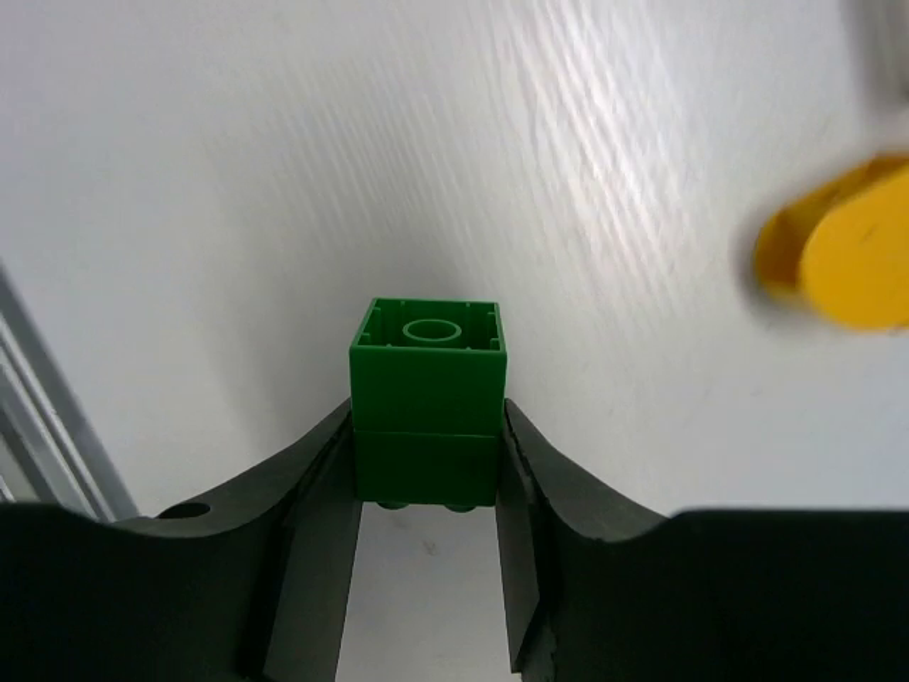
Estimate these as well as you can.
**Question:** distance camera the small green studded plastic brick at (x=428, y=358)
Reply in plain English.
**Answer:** That's 11.3 centimetres.

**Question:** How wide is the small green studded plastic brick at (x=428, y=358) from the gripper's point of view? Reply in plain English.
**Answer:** Probably around 3.2 centimetres.

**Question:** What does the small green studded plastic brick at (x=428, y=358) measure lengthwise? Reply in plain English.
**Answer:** It comes to about 4.7 centimetres.

